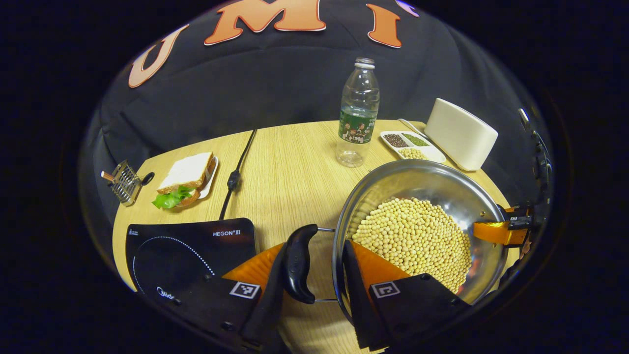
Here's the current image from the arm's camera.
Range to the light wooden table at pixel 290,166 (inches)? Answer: 10.6 in
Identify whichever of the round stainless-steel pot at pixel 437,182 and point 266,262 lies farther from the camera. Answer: The round stainless-steel pot at pixel 437,182
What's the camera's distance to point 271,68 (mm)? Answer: 322 mm
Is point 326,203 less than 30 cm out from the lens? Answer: Yes
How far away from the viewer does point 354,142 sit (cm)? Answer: 23.7 cm
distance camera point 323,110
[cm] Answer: 46.4 cm
